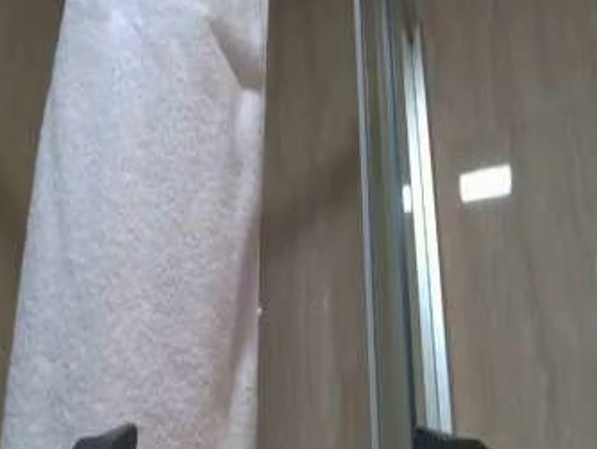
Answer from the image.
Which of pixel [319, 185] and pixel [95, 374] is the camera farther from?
pixel [319, 185]
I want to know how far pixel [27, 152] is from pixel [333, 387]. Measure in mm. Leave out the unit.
771
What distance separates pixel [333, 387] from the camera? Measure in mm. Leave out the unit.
1152
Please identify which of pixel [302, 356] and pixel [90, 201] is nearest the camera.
pixel [90, 201]
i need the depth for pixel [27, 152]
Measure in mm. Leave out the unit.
1256
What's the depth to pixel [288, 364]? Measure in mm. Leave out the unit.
1197
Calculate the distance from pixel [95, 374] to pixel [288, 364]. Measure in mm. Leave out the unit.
840
